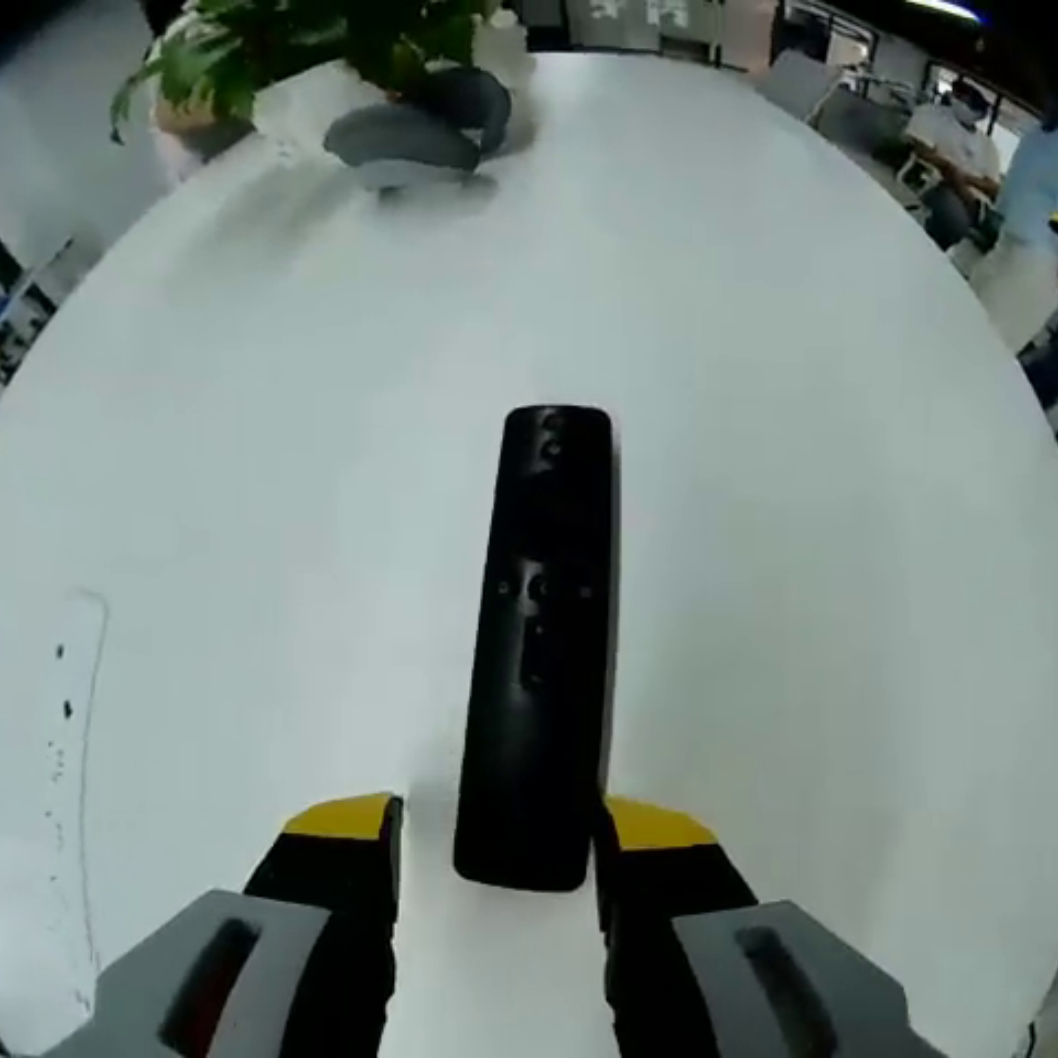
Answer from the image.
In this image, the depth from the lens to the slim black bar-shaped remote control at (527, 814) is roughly 5 inches.
